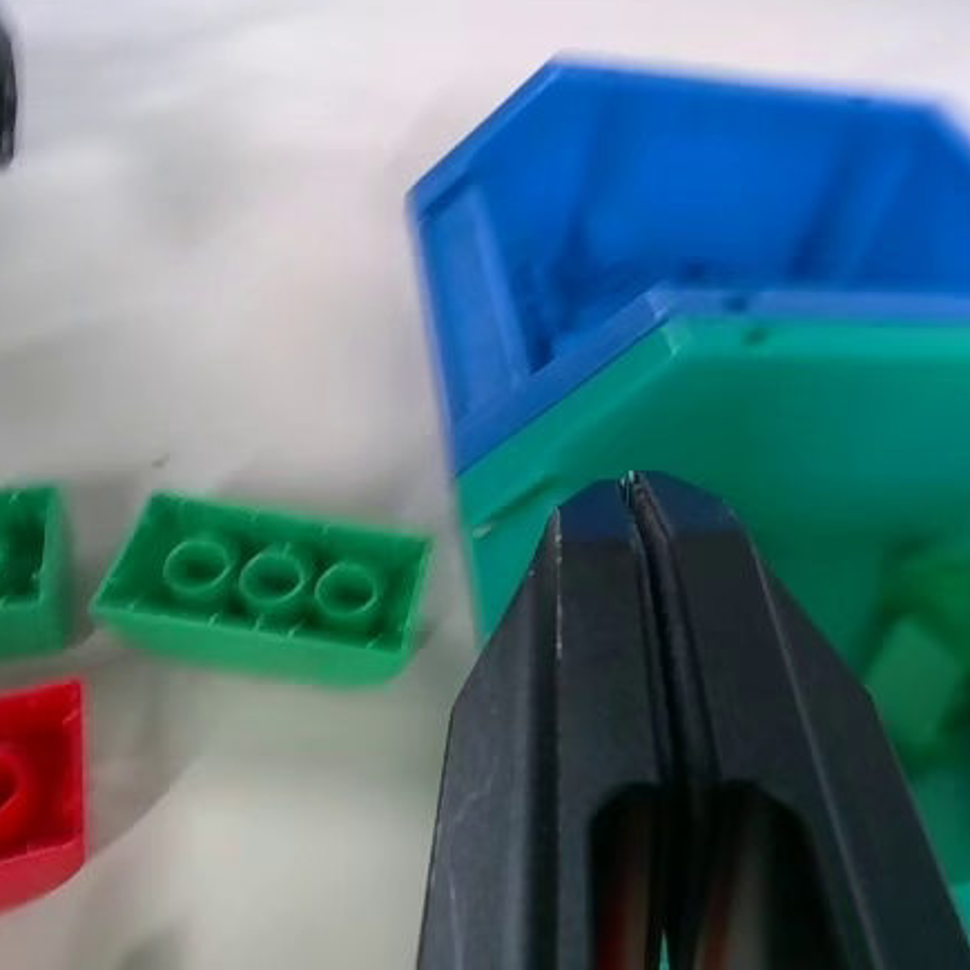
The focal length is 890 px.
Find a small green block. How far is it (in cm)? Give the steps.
Pixel: (917, 681)
Endpoints: (869, 671), (955, 717)
Size in pixels = sqrt((955 - 869)^2 + (717 - 671)^2) = 98 px
Actual size: about 2.2 cm
Depth = focal length * actual size / size in pixels = 890 * 2.2 / 98 = 20.0 cm
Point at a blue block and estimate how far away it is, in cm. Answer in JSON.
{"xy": [621, 201], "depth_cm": 27.7}
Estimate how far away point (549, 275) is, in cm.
28.5
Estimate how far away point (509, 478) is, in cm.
18.3
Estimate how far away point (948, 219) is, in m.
0.28
